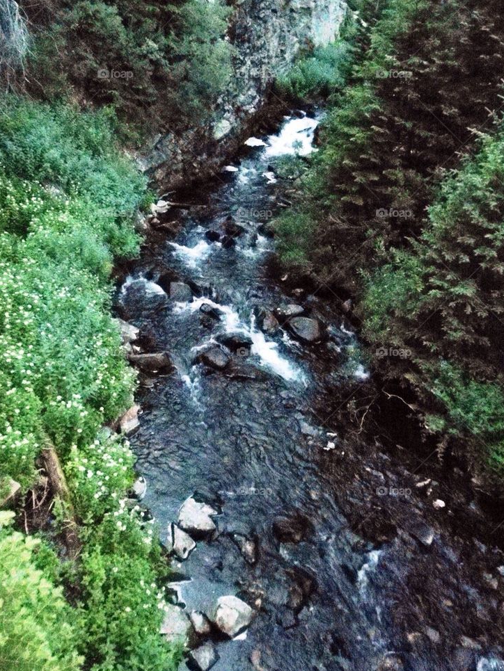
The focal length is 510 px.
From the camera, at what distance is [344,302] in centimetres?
1424

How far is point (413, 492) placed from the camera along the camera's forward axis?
10.0 m

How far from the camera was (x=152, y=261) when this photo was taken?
1466cm

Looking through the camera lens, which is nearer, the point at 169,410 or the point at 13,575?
the point at 13,575

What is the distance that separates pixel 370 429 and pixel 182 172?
12.0 meters

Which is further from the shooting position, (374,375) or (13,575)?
(374,375)

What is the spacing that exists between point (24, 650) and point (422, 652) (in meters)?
6.32

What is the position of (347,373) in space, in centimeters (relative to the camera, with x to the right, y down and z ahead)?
(232, 91, 1245)

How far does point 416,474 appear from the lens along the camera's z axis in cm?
1041

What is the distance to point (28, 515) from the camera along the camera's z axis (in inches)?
267

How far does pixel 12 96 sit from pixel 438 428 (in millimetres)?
12451

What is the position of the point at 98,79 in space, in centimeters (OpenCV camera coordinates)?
(-436, -727, 1396)

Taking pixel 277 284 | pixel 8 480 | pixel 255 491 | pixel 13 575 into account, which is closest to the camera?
pixel 13 575

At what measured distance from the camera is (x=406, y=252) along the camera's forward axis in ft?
41.2

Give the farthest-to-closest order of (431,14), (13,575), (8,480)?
(431,14), (8,480), (13,575)

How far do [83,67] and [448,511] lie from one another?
13856mm

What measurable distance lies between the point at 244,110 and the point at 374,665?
21.7 meters

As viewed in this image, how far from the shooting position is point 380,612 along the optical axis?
318 inches

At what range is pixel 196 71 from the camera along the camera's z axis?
52.6ft

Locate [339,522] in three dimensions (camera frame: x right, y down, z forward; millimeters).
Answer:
(1538, 3300, 9195)

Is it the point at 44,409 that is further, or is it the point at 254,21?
the point at 254,21

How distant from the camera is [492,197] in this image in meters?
9.88

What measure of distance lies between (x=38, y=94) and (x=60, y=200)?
10.6ft
